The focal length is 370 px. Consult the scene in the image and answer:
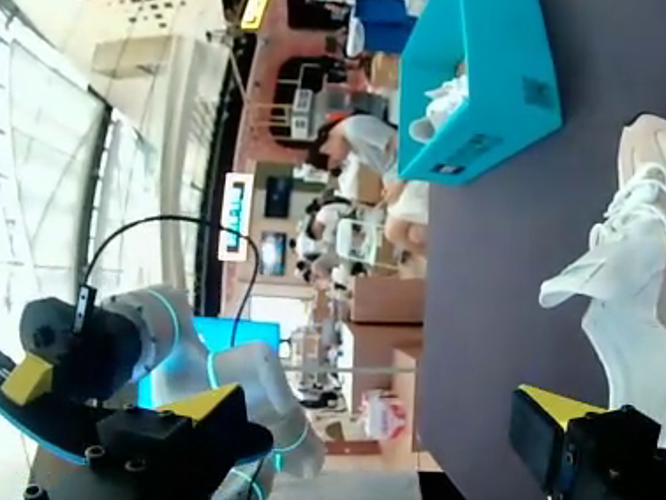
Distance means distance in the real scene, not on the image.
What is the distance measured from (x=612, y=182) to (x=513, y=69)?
192mm

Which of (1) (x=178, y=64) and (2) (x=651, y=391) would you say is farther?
(1) (x=178, y=64)

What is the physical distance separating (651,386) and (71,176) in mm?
6766

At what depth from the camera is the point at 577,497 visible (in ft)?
0.186

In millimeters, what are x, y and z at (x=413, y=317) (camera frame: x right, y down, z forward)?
(686, 587, 3117)

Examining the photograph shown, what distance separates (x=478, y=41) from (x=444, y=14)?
256mm

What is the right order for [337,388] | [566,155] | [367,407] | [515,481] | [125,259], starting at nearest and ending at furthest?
[566,155], [515,481], [367,407], [337,388], [125,259]

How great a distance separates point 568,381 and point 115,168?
6.931 m

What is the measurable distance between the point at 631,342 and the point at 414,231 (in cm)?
198.1

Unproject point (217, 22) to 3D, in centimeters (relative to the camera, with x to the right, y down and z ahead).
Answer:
(-222.7, -411.5, 562.3)

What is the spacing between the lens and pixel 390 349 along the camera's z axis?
2.781 metres

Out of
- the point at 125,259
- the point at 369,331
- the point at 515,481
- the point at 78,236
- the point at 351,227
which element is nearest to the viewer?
the point at 515,481

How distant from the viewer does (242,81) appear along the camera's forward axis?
278.81 inches

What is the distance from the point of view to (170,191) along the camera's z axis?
20.099 ft

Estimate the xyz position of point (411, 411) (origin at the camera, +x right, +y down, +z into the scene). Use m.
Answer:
(0.449, 0.965, 2.036)

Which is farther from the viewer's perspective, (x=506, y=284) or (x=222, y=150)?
(x=222, y=150)

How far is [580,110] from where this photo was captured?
35.6 cm

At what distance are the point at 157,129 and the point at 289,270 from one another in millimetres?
3651

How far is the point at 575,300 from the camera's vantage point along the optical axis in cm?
36.6

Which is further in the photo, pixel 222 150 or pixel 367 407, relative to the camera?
pixel 222 150

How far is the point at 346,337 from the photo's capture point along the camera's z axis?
2.916 meters

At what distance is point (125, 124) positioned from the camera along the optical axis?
18.551 ft

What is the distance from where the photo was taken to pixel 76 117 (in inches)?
193.22
